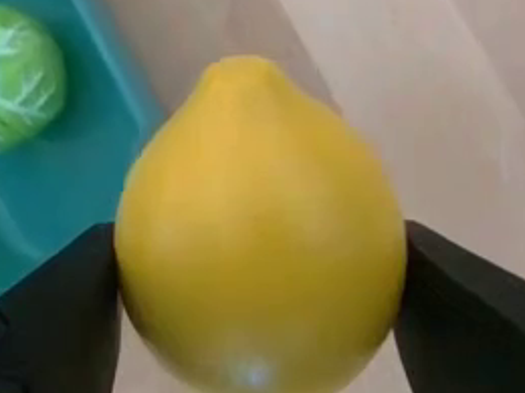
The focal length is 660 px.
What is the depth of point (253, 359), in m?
0.083
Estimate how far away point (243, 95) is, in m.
0.089
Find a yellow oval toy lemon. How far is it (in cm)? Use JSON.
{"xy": [261, 256], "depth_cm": 8.1}
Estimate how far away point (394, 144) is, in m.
0.210
